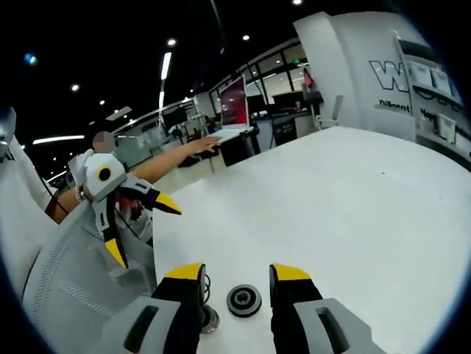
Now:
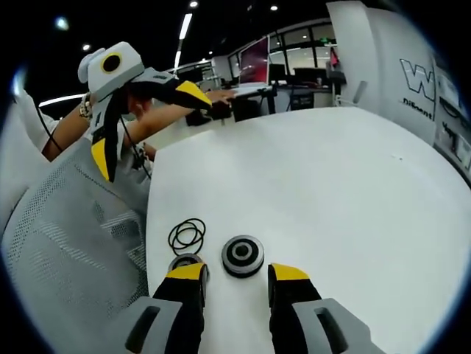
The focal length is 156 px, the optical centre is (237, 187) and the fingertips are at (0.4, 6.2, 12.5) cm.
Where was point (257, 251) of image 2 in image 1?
[254, 297]
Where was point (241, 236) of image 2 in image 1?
[240, 285]
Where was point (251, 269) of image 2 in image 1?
[252, 310]
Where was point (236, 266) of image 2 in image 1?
[239, 310]
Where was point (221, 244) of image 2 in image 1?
[225, 294]
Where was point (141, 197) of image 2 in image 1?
[145, 250]
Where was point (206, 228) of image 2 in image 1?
[210, 280]
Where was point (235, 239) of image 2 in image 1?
[236, 288]
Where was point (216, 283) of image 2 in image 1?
[225, 323]
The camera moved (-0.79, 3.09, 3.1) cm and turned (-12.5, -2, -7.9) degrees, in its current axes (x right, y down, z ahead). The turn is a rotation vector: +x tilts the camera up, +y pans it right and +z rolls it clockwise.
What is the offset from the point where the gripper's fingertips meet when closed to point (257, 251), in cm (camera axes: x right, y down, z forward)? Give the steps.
Match in image 1: (254, 297)
Lens distortion: too large to triangulate
Depth ≈ 13.9 cm
Right of the camera ≈ 1.9 cm
Down from the camera ≈ 6.1 cm
Offset = (right, down, depth) − fingertips = (1.9, 6.1, 13.9) − (0.4, 6.2, 12.5) = (1.5, -0.1, 1.4) cm
Between the fingers? maybe
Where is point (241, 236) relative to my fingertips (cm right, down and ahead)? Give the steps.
Match in image 1: (240, 285)
Lens distortion: too large to triangulate
Depth ≈ 15.5 cm
Right of the camera = (x − centre x) × depth / focal length = (241 − 237) × 15.5 / 156 = 0.4 cm
Down from the camera = (y − centre y) × depth / focal length = (236 − 187) × 15.5 / 156 = 4.9 cm
Offset = (right, down, depth) − fingertips = (0.4, 4.9, 15.5) − (0.4, 6.2, 12.5) = (0.0, -1.3, 3.0) cm
Between the fingers? no
